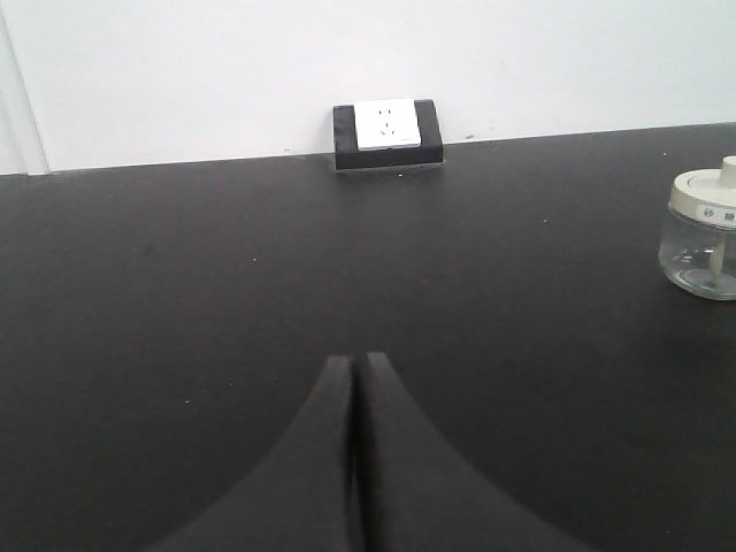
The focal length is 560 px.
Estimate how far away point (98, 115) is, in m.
0.808
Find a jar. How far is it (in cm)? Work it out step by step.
Location: (698, 232)
Opposite edges: (697, 170), (697, 294)
Span in the image = 294 - 170 = 124 px
True span ~ 9.3 cm
Depth = focal length * true span / span in the image = 560 * 9.3 / 124 = 42.0 cm
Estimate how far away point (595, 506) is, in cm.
27.4
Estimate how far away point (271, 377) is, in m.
0.376
